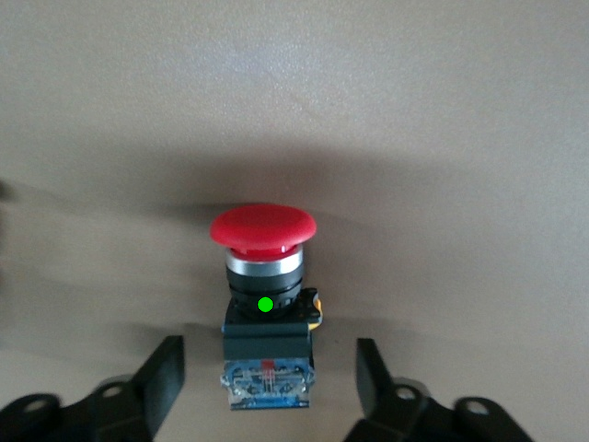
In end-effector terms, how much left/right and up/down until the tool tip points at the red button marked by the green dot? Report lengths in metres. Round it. 0.00 metres left; 0.03 metres up.
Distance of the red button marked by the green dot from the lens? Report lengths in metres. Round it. 0.13 metres.
